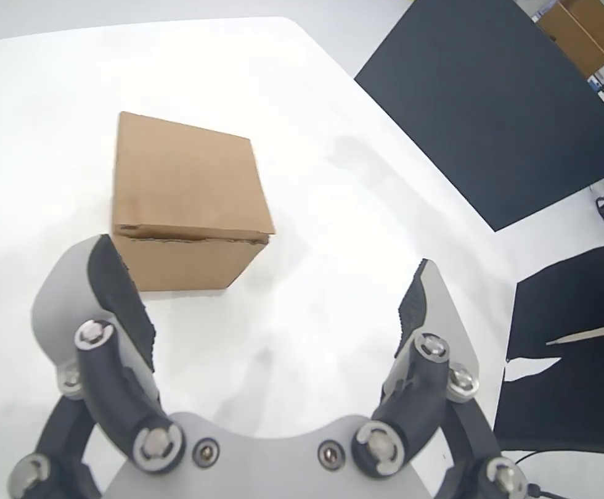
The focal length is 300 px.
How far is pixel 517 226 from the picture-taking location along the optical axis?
2658mm

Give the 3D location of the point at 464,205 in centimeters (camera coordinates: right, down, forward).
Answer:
(27.3, -7.5, 52.2)

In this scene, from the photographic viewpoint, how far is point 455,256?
433 mm

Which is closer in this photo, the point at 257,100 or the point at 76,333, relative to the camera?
the point at 76,333

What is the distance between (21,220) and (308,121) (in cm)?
33.4

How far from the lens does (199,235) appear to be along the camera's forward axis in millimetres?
148

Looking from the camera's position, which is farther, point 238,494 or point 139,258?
point 139,258

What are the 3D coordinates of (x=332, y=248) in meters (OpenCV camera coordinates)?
(0.031, -0.001, 0.313)

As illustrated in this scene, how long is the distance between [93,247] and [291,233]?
21.5 centimetres

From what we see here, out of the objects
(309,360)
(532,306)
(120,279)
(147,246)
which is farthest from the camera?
(532,306)

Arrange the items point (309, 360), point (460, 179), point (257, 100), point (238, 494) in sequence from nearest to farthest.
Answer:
point (238, 494), point (309, 360), point (257, 100), point (460, 179)

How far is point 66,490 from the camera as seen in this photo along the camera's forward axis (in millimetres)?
55

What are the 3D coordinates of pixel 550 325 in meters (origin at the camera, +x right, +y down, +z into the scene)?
(0.596, 0.184, 0.739)

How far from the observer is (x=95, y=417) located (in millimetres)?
61

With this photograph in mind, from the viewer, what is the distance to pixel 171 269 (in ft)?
0.57

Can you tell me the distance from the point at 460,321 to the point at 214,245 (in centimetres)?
11.7

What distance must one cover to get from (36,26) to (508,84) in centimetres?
167.5

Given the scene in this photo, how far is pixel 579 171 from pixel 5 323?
1.22 m

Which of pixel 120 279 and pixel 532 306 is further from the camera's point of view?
pixel 532 306

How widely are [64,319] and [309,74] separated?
48.7 centimetres

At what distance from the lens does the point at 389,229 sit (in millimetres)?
380

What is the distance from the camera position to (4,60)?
0.21m

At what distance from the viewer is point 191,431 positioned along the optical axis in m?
0.06
